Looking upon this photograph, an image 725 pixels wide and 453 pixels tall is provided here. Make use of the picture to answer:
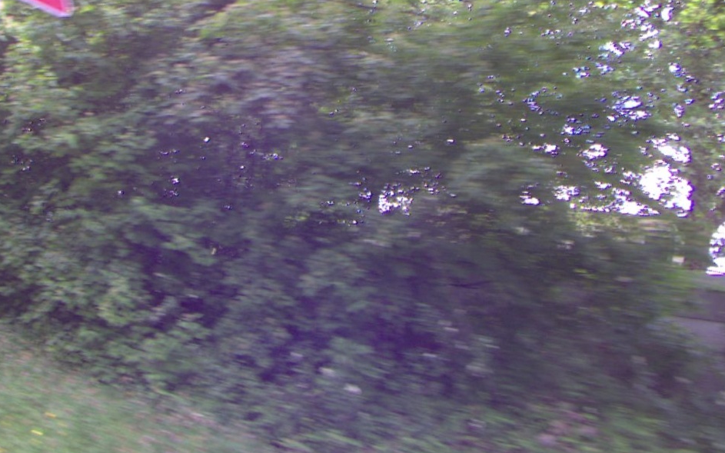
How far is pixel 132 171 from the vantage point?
5931 millimetres

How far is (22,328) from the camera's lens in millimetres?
7508

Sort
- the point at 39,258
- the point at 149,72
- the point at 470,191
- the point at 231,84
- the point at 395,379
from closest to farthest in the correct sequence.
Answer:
1. the point at 470,191
2. the point at 231,84
3. the point at 395,379
4. the point at 149,72
5. the point at 39,258

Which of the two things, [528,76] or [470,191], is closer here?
[470,191]

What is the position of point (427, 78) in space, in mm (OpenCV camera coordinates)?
(460, -1040, 5718)

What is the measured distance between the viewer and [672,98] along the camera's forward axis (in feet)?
18.9

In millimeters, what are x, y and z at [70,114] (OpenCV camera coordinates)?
(-2395, -885, 5978)

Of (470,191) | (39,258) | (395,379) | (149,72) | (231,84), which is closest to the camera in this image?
(470,191)

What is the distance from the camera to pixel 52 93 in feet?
20.5

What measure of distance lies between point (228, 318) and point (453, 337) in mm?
1910

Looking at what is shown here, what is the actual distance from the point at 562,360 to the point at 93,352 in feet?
14.3

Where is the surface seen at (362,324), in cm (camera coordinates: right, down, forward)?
(-1, 65, 524)

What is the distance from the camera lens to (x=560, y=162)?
5273 millimetres

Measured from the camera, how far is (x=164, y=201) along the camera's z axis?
23.5ft

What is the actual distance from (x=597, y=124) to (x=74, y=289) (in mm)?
4265

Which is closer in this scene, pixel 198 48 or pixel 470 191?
pixel 470 191

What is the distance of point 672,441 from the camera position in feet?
18.6

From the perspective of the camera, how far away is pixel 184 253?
592cm

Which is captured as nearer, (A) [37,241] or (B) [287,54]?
(B) [287,54]

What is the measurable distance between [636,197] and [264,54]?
2.99 m

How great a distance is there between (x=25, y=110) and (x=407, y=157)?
3.47m

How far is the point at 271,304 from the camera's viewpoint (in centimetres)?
558

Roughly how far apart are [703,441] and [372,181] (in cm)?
290
